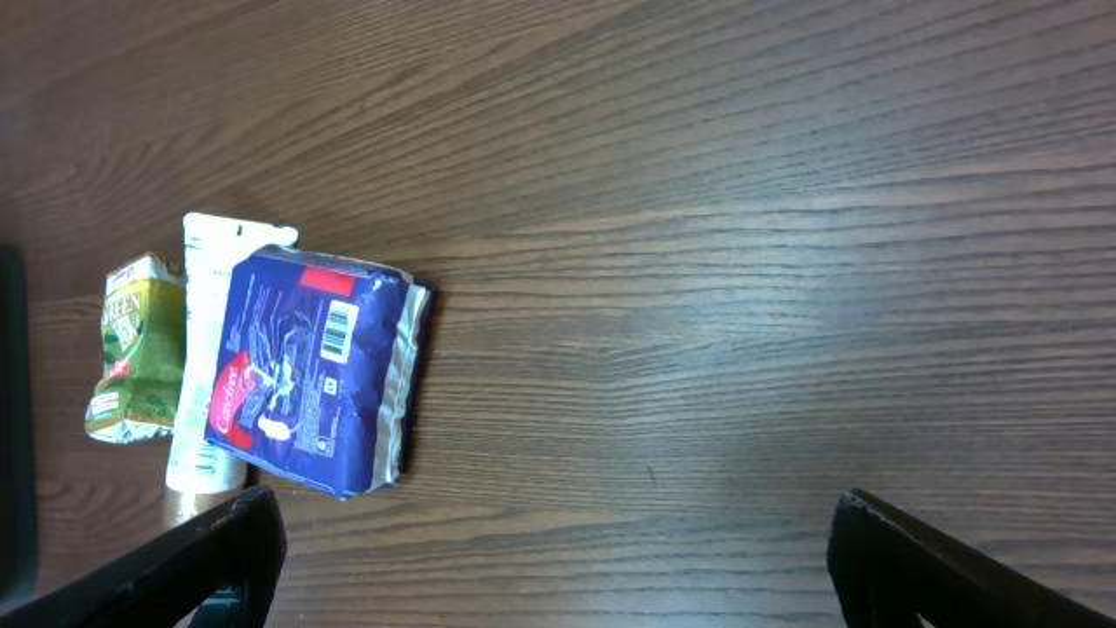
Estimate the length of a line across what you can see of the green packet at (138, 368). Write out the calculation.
Real size ≈ 13.5 cm
Edge pixels: (127, 441), (156, 253)
Size in pixels = sqrt((156 - 127)^2 + (441 - 253)^2) = 190 px
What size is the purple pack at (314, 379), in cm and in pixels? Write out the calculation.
Real size ≈ 13.1 cm
Edge pixels: (296, 481), (338, 256)
Size in pixels = sqrt((338 - 296)^2 + (481 - 256)^2) = 229 px
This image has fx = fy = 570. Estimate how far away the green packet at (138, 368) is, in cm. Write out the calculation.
Distance from the camera = focal length * real size / size in pixels = 570 * 13.5 / 190 = 40.5 cm
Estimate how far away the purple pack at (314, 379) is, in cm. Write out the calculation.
Distance from the camera = focal length * real size / size in pixels = 570 * 13.1 / 229 = 32.6 cm
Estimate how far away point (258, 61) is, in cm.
43.0
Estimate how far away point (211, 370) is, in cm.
36.5
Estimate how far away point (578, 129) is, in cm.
32.8
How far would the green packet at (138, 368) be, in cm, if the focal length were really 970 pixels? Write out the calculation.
Distance from the camera = focal length * real size / size in pixels = 970 * 13.5 / 190 = 68.9 cm
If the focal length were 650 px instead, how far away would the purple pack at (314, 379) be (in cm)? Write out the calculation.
Distance from the camera = focal length * real size / size in pixels = 650 * 13.1 / 229 = 37.2 cm
